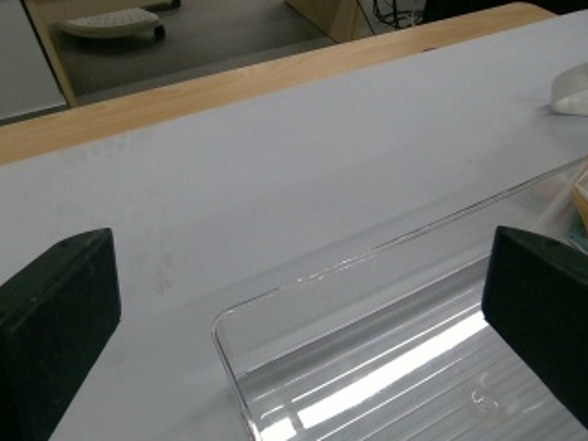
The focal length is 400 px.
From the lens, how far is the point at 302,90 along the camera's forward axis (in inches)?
16.99

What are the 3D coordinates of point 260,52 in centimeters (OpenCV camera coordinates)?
(-14.8, -71.9, 169.6)

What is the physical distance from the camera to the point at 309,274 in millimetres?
281

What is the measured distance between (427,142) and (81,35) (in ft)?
6.19

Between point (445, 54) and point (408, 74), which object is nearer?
point (408, 74)

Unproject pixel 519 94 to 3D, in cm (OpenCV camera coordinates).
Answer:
(23.9, -13.5, 44.7)

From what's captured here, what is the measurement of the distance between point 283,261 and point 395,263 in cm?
8.0

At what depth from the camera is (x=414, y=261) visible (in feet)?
0.96

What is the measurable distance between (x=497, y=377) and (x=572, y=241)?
136 mm

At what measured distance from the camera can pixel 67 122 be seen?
39.6 cm

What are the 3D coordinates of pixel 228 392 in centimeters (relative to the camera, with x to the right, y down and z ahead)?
(-3.8, 9.9, 22.6)

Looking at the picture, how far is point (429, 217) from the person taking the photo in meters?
0.32

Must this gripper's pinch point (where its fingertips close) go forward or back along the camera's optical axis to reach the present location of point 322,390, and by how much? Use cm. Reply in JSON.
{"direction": "forward", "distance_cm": 11.6}

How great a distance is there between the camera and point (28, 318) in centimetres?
5.9

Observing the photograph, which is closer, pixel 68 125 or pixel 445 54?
pixel 68 125

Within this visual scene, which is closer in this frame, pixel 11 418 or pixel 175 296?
pixel 11 418

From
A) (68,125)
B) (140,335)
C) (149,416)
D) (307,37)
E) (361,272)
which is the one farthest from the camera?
(307,37)

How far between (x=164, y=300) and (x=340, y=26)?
174.6 centimetres

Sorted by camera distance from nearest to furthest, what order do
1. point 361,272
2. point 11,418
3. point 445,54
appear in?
point 11,418 → point 361,272 → point 445,54

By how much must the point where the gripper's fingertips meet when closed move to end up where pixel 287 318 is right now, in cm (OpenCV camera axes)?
(-0.4, 5.6, 14.4)

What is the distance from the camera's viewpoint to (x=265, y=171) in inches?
13.65

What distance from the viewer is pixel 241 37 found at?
5.829ft

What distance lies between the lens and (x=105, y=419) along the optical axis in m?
0.21

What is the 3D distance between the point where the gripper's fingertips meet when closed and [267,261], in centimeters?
17.5

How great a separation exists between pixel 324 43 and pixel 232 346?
1761mm

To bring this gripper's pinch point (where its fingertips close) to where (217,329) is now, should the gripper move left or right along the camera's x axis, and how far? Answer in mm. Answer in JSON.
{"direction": "left", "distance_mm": 48}

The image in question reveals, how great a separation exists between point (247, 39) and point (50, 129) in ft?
5.09
